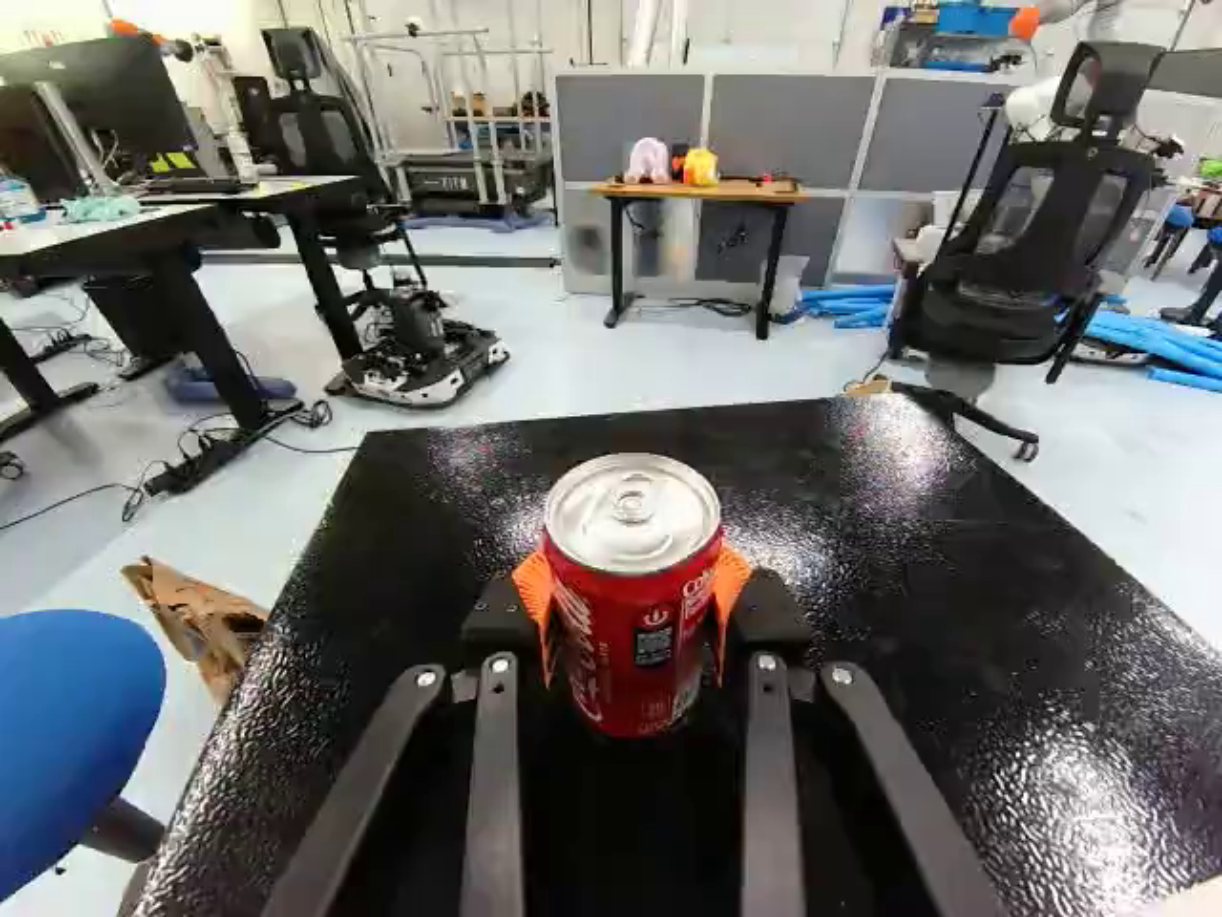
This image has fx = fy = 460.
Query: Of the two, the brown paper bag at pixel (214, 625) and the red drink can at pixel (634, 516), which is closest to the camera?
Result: The red drink can.
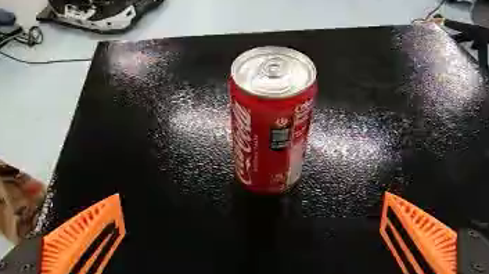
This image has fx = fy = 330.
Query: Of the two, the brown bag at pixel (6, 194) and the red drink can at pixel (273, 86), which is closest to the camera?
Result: The red drink can.
